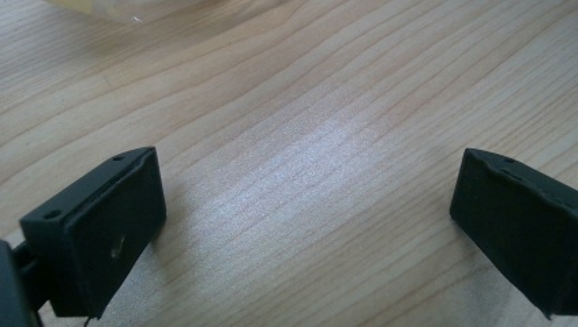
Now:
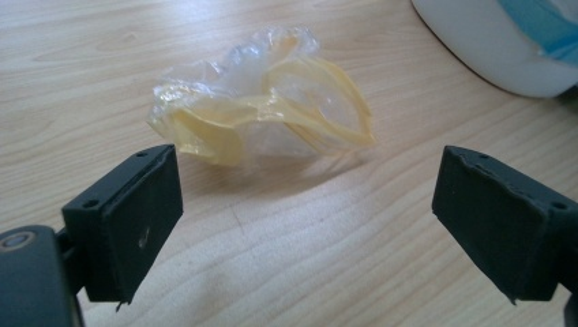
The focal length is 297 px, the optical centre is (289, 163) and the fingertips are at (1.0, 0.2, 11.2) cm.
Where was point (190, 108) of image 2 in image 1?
out of view
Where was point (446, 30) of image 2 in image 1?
out of view
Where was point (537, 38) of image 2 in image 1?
out of view
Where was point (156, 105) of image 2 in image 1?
out of view
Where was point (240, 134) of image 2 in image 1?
out of view
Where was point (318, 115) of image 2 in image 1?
out of view
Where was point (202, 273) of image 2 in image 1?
[58, 150]
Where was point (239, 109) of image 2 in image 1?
out of view
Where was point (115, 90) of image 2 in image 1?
out of view
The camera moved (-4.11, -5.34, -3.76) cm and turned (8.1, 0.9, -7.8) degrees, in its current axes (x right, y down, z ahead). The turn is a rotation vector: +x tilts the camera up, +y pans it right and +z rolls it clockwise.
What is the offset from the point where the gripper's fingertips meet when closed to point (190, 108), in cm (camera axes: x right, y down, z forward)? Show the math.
Same point in image 1: out of view, so can't triangulate
Depth by eye ≈ 13.2 cm
Right of the camera = (x - centre x) * depth / focal length = (190 - 289) * 13.2 / 297 = -4.4 cm
Down from the camera = (y - centre y) * depth / focal length = (108 - 163) * 13.2 / 297 = -2.4 cm
Offset = (right, down, depth) - fingertips = (-4.4, -2.4, 13.2) - (1.0, 0.2, 11.2) = (-5.4, -2.6, 2.0) cm
If I closed now, would that point be between the fingertips? no
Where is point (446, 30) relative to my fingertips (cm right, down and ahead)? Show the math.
Same point in image 1: out of view, so can't triangulate
Depth by eye ≈ 24.1 cm
Right of the camera ≈ 12.9 cm
Down from the camera ≈ -10.9 cm
Offset = (right, down, depth) - fingertips = (12.9, -10.9, 24.1) - (1.0, 0.2, 11.2) = (11.9, -11.1, 12.9) cm
If I closed now, would that point be between the fingertips? no
